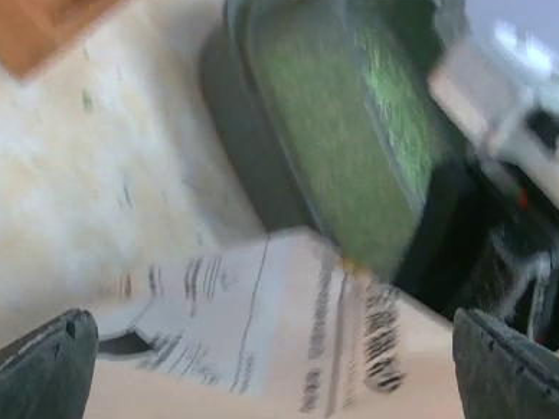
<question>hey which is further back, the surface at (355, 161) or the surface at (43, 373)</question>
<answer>surface at (355, 161)</answer>
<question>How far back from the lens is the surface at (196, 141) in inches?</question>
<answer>17.4</answer>
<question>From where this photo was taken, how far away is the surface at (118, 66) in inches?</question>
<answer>16.4</answer>
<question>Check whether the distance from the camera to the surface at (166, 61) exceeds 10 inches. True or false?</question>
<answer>true</answer>
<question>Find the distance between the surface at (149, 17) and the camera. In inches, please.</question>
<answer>17.8</answer>
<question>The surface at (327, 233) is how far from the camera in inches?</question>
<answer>16.0</answer>
